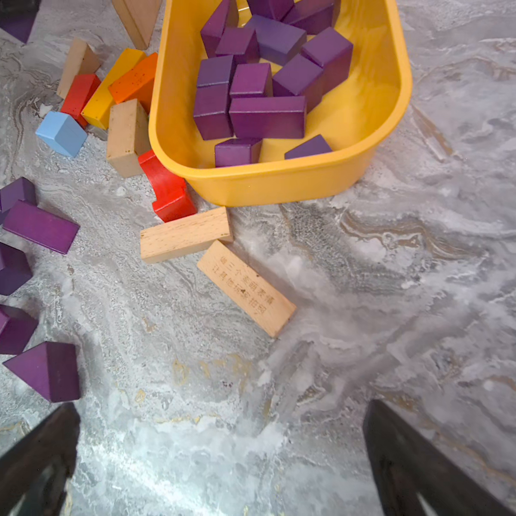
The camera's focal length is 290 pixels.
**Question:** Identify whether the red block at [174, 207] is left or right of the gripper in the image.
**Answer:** Left.

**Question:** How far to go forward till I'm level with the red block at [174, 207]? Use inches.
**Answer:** 6.2 inches.

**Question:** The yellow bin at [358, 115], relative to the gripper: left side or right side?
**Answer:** Right.

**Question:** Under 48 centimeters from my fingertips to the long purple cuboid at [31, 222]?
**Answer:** Yes.

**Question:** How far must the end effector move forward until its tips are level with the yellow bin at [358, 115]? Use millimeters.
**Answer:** 191 millimeters.

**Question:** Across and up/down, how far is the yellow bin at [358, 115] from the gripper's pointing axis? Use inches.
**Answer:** Right 4.4 inches; up 3.0 inches.

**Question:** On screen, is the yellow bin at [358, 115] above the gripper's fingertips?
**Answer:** Yes.

